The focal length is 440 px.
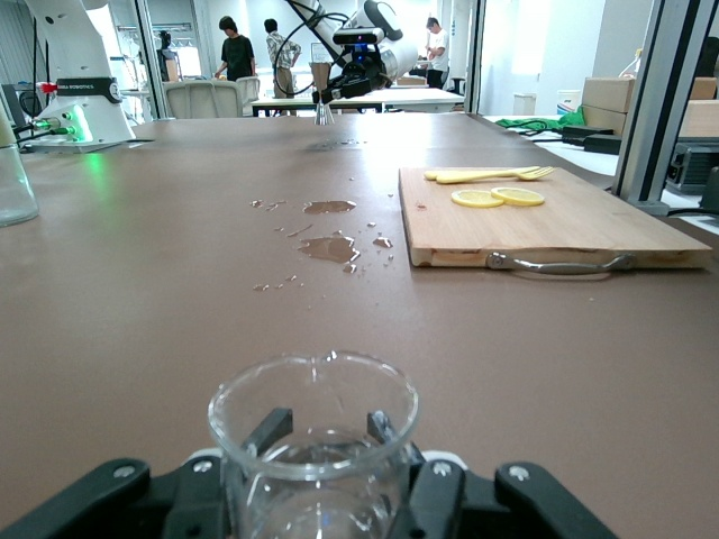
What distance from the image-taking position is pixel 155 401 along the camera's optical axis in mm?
218

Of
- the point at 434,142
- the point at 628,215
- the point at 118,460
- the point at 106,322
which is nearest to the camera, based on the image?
the point at 118,460

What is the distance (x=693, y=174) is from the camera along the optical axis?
1.852 ft

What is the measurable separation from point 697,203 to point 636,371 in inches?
16.79

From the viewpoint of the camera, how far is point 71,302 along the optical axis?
1.041ft

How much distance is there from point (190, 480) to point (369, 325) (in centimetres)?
17.9

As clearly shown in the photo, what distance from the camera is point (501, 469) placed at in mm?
112

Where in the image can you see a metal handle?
(562, 268)

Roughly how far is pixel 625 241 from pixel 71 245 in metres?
0.511

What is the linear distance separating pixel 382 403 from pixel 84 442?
145 millimetres

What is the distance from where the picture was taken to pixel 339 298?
12.41 inches

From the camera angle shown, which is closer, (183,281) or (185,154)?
(183,281)

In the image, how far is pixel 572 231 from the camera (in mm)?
384

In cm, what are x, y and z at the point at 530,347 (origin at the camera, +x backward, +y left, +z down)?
(-25.5, -9.9, 4.5)

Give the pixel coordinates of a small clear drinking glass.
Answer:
(312, 439)

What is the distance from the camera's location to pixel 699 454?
182 millimetres

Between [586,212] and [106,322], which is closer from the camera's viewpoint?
[106,322]

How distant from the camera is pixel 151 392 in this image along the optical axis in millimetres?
224

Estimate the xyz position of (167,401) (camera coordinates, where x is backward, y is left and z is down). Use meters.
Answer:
(-0.218, 0.098, 0.065)
